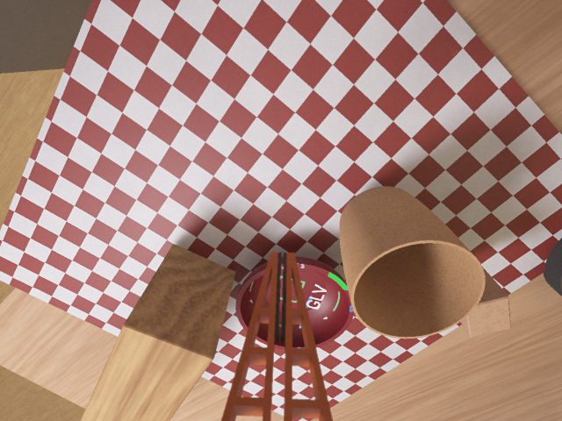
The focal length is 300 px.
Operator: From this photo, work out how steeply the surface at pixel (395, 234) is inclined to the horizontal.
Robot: approximately 90°
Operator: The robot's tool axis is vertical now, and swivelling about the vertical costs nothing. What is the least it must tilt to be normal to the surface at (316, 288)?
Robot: approximately 0°
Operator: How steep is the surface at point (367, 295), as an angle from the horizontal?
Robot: approximately 88°
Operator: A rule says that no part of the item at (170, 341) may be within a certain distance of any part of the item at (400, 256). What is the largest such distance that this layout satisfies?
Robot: approximately 9.3 cm
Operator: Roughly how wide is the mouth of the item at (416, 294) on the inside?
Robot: approximately 7.0 cm
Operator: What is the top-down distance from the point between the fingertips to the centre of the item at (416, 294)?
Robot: approximately 8.8 cm
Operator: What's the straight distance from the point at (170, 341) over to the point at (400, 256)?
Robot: approximately 18.0 cm
